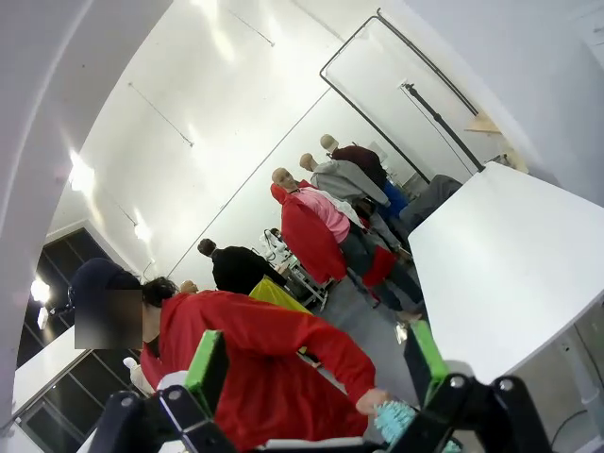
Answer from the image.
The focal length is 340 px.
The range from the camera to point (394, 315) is nine feet.
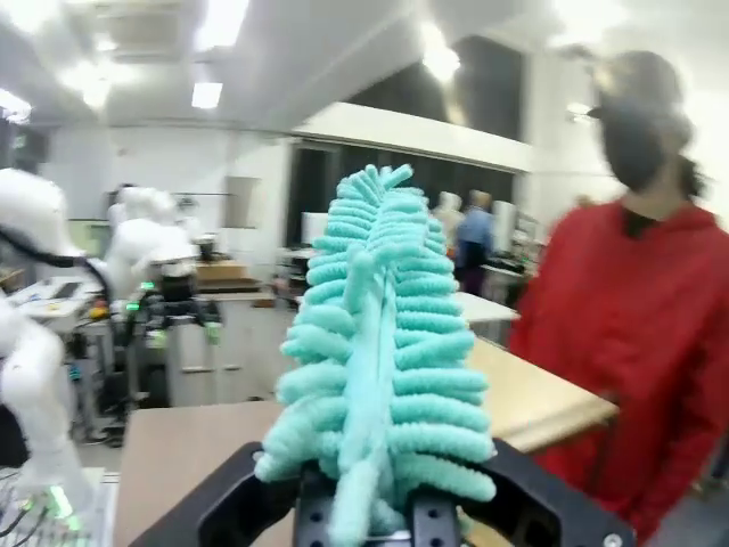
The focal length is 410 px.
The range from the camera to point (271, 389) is ten feet.
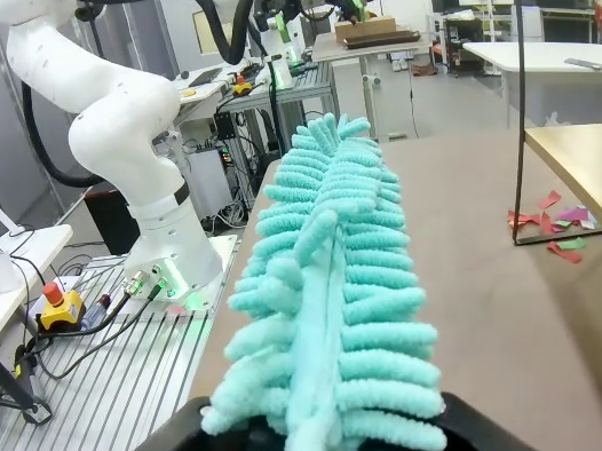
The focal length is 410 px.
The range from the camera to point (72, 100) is two feet.
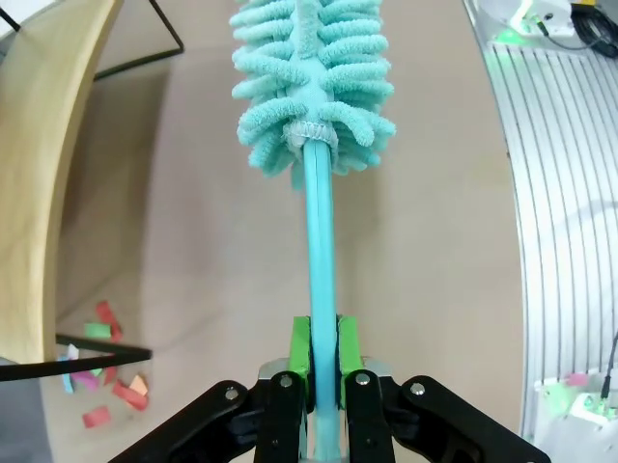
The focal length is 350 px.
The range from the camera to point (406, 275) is one foot.
